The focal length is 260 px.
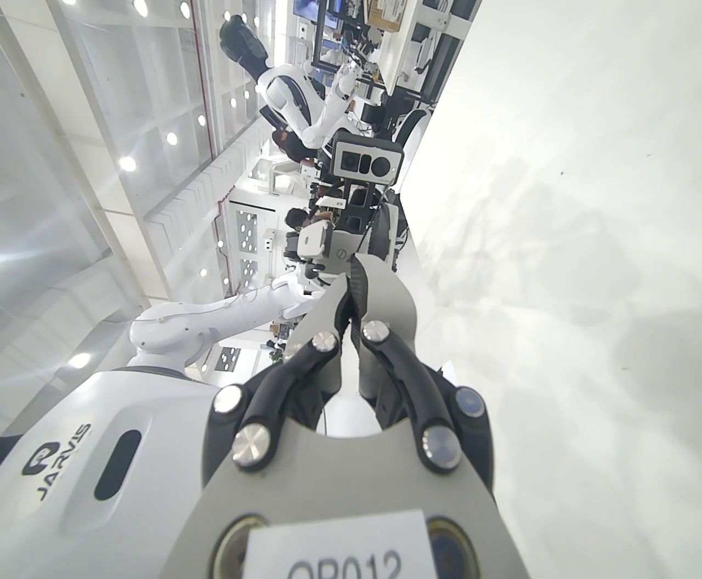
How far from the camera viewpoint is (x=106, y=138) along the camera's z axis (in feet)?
9.95

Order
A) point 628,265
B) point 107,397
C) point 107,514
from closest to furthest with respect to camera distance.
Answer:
point 628,265 → point 107,514 → point 107,397

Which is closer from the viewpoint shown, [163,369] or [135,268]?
[163,369]

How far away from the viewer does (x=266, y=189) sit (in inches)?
231.95

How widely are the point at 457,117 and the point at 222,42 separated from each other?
1.57m

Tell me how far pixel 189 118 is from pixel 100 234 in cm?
253.8

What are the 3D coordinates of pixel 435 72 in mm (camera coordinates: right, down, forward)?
(580, -1487, 1811)

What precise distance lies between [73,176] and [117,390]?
459.3 cm

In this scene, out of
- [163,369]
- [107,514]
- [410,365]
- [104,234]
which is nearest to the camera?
[410,365]

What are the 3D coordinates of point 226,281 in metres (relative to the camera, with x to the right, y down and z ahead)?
(-3.212, 0.146, 6.109)

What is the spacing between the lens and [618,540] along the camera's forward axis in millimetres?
123

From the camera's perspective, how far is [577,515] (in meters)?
0.14

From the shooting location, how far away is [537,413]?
0.17 m

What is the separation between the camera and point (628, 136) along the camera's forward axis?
15.2 centimetres

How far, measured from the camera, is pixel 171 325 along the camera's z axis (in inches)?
19.00

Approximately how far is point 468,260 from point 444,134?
23.1 cm

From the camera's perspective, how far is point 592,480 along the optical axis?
0.14 meters

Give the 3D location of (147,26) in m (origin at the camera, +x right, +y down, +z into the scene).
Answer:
(-2.931, -3.487, 3.404)

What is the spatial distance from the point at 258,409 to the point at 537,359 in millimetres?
200

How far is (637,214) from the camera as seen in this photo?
0.465 feet

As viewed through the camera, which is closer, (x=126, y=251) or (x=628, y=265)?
(x=628, y=265)

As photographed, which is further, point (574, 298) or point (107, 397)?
point (107, 397)

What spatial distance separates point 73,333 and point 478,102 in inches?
222.31
